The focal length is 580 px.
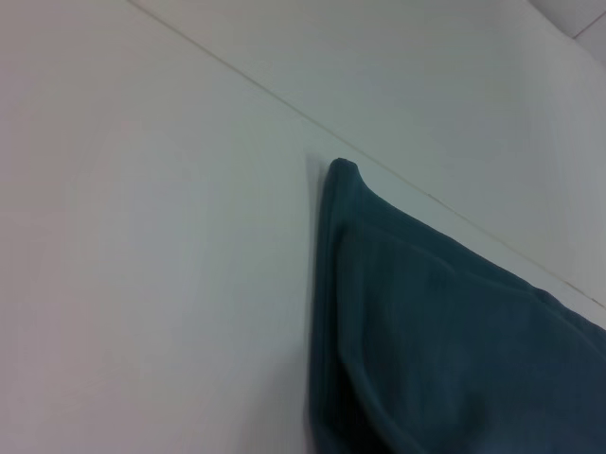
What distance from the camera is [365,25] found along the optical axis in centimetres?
45.3

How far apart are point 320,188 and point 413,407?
0.393ft

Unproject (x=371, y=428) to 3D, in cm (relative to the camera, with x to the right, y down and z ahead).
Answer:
(3.1, 8.2, 24.1)

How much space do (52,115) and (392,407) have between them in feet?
0.605

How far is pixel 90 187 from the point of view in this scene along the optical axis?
0.722 ft

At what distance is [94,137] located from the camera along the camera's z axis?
0.234 m

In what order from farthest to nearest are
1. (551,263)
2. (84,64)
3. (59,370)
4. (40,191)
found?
(551,263)
(84,64)
(40,191)
(59,370)

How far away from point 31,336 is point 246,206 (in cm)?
11.5

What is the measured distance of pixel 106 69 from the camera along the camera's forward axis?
0.846ft

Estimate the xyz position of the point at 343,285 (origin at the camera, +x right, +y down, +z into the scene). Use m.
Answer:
(0.022, 0.026, 0.272)

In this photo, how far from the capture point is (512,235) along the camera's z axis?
0.417 metres

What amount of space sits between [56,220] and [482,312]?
0.773ft

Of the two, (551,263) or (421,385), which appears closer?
(421,385)

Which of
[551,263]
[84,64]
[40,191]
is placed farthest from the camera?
[551,263]

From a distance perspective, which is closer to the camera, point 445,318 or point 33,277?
point 33,277

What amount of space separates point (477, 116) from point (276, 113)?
24.3 centimetres

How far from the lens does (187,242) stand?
0.235 meters

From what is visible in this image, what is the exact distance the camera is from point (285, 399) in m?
0.224

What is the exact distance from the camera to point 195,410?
19.9 centimetres

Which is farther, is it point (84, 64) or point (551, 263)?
point (551, 263)

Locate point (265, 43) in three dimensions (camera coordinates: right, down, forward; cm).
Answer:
(-1.9, -11.3, 35.1)

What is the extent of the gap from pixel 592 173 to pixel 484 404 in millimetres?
405

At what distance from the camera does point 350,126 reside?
0.362 meters
